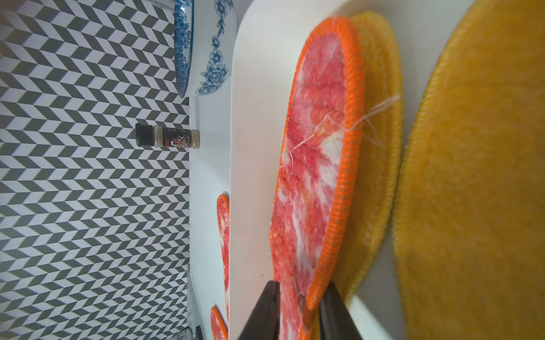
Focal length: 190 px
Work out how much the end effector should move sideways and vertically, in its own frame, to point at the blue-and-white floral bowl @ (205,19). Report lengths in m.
The alignment correction needed for the blue-and-white floral bowl @ (205,19) in gripper coordinates is 0.065 meters left and 0.125 meters up.
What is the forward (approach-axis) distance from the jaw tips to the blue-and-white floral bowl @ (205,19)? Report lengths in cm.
Depth-wise, along the approach, the blue-and-white floral bowl @ (205,19) lies in front of the fingers by 12.4 centimeters.
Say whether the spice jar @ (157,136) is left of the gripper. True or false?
true
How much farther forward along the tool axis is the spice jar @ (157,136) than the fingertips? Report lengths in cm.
The approach depth from the fingertips to the spice jar @ (157,136) is about 28.4 centimeters.
